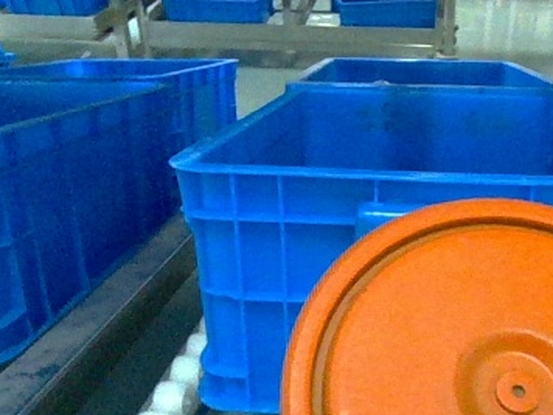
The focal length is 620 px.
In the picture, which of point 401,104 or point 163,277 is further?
point 401,104

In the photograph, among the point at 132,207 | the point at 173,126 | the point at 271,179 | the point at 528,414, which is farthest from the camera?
the point at 173,126

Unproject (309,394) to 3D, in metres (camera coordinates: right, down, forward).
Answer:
(0.003, 0.019, 0.064)

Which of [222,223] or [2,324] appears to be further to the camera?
[2,324]

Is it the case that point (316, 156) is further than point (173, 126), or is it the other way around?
point (173, 126)

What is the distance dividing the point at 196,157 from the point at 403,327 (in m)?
0.323

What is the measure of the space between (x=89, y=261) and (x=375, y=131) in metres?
0.349

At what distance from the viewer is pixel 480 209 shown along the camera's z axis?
0.220 feet

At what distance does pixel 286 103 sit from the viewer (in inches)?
25.33

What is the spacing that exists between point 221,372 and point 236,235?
0.303 feet

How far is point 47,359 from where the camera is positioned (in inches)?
17.32

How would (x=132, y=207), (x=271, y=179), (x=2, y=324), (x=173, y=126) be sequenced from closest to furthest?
(x=271, y=179)
(x=2, y=324)
(x=132, y=207)
(x=173, y=126)

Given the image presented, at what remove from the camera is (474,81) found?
1131 millimetres

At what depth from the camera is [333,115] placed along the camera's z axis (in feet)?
2.438

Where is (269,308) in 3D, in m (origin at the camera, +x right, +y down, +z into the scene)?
(-0.004, 0.060, 0.370)

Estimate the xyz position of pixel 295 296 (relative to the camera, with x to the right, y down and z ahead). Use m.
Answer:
(0.012, 0.052, 0.363)

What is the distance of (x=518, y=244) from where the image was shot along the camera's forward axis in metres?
0.065

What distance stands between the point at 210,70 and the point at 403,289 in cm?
102.9

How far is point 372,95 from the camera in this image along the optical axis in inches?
28.95

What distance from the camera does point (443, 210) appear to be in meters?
0.068

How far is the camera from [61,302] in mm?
544

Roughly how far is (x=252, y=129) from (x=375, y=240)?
444 millimetres

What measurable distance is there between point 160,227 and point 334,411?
722 millimetres
